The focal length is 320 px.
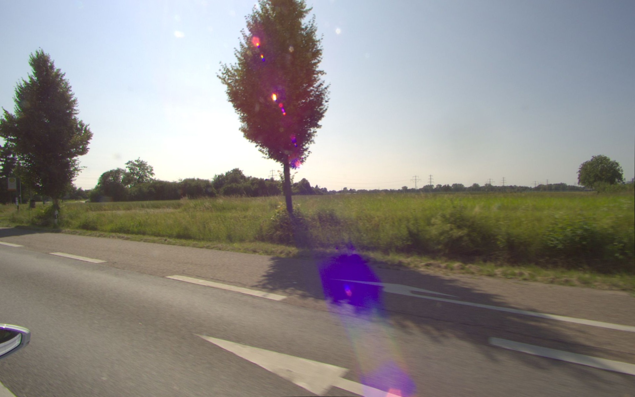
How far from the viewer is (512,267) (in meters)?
8.35

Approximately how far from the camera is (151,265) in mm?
8005

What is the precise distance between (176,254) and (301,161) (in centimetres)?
564

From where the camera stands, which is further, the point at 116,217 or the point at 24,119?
the point at 24,119

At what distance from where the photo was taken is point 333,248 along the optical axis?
1094 centimetres

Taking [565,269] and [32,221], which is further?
[32,221]

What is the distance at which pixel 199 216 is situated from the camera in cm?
1572

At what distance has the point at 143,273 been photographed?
282 inches

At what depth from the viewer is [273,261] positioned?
8.60m

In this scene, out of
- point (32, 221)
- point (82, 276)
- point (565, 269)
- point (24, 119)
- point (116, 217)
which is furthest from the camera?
point (32, 221)

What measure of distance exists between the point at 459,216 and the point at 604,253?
3.38m

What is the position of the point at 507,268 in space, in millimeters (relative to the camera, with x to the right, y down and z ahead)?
(4616, 1504, 7898)

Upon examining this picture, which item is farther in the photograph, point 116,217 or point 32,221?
point 32,221

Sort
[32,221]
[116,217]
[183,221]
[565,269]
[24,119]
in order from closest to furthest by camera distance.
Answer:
1. [565,269]
2. [183,221]
3. [116,217]
4. [24,119]
5. [32,221]

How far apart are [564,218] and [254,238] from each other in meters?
10.1

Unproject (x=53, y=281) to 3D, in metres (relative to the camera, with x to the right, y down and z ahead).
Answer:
(-5.17, 1.44, 6.35)

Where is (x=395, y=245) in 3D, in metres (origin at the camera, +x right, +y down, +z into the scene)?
(2.44, 1.25, 10.26)

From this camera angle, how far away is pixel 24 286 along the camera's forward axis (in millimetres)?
5986

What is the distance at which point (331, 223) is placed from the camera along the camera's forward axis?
1209 cm

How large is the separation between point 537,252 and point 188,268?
28.9 feet

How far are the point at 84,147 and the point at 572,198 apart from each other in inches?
1123

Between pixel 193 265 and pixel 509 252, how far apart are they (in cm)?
831

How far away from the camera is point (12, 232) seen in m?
17.1
